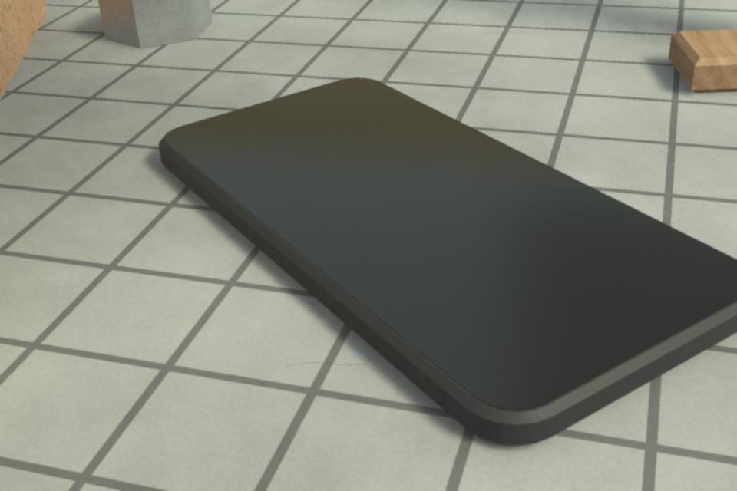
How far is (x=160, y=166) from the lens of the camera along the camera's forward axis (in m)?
0.277

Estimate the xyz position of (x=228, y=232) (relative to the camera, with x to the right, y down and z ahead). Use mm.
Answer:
(-36, -3, 241)

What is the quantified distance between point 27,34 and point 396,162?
0.201 metres

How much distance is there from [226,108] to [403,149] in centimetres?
8.0

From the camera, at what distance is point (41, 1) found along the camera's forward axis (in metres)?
0.409

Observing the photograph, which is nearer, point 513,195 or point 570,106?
point 513,195

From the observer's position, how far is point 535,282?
0.655ft

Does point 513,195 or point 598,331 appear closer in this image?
point 598,331

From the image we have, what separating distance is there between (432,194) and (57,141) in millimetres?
131

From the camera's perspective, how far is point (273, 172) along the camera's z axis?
0.823 ft

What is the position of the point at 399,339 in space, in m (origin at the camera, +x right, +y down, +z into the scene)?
(0.006, 0.019, 0.186)

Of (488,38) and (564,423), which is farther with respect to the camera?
(488,38)

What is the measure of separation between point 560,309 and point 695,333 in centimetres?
2.6

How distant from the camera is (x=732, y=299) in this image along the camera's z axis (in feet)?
0.627

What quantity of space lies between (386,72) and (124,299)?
15.1 centimetres

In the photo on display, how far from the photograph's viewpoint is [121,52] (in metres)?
0.365

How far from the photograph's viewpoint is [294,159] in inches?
10.11

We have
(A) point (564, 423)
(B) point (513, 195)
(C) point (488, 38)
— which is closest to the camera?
(A) point (564, 423)

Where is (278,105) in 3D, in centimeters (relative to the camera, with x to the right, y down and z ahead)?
(-2.8, -4.4, 29.0)

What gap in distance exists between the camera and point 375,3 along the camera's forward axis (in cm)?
40.4

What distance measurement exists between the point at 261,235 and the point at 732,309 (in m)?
0.107

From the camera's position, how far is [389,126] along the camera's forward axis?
272mm

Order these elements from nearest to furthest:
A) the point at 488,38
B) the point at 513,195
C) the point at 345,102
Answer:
the point at 513,195 < the point at 345,102 < the point at 488,38
